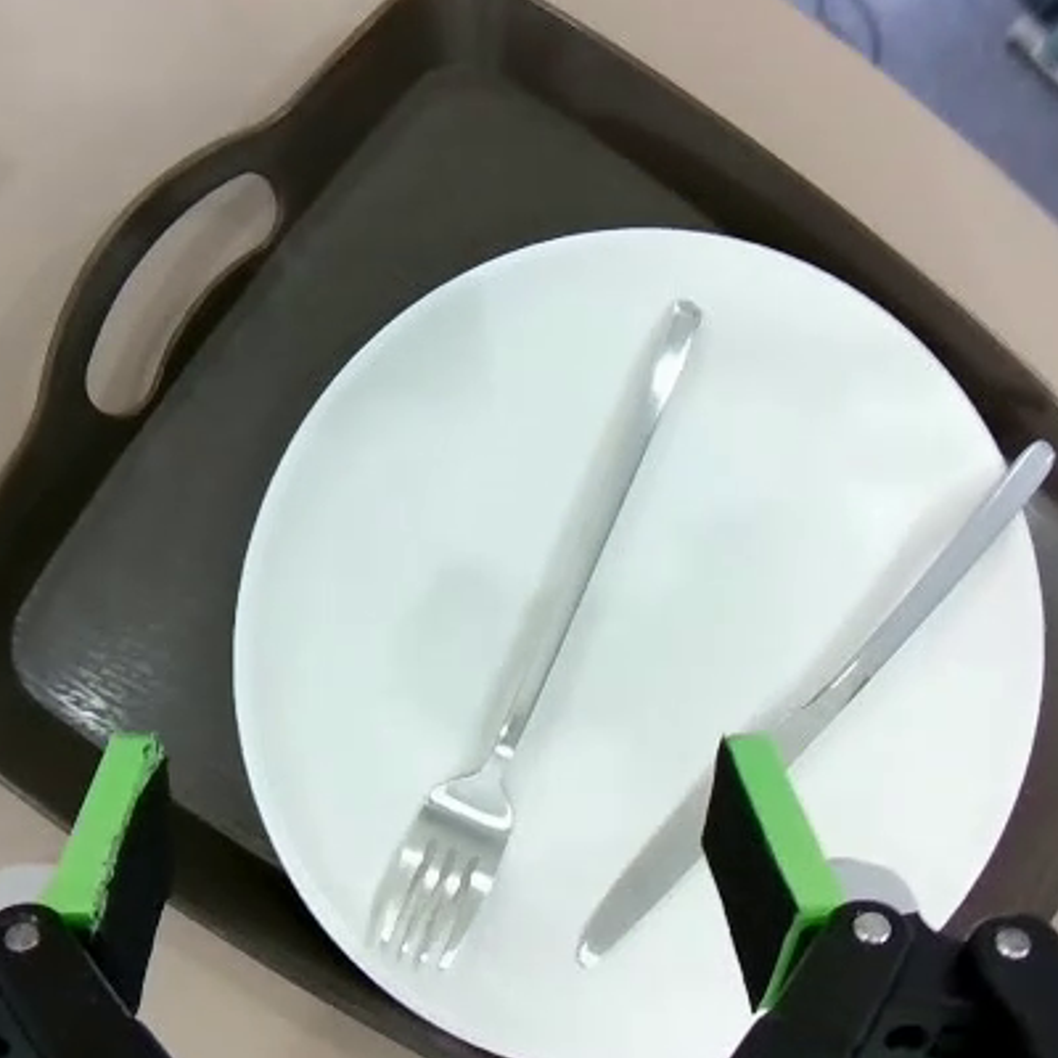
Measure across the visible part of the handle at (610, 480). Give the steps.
True size: about 15.1 cm
Edges: (492, 751), (689, 303)
Size in the image = sqrt((689 - 492)^2 + (751 - 303)^2) = 489 px
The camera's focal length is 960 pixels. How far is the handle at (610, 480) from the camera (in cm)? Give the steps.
Depth = focal length * true size / size in the image = 960 * 15.1 / 489 = 29.6 cm
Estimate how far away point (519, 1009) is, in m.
0.26
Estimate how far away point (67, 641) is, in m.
0.27
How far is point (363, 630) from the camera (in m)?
0.27
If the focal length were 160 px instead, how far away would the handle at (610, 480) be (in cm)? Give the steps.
Depth = focal length * true size / size in the image = 160 * 15.1 / 489 = 4.9 cm
